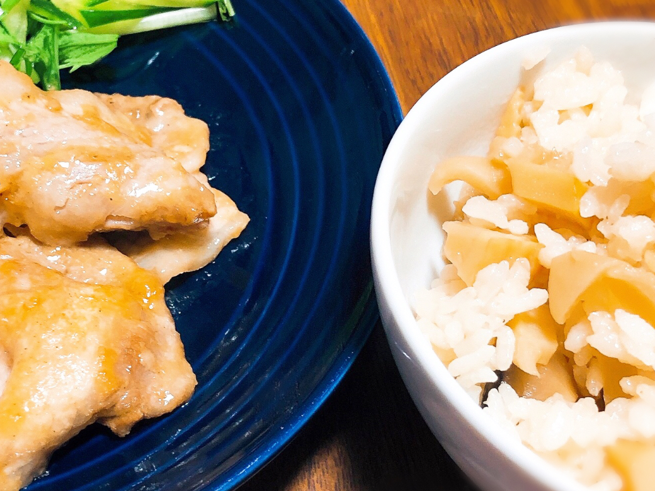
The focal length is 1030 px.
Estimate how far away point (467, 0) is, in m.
0.394
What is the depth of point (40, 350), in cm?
25.3
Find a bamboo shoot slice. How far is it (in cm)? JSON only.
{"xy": [485, 249], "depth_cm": 24.5}
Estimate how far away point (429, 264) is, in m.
0.269
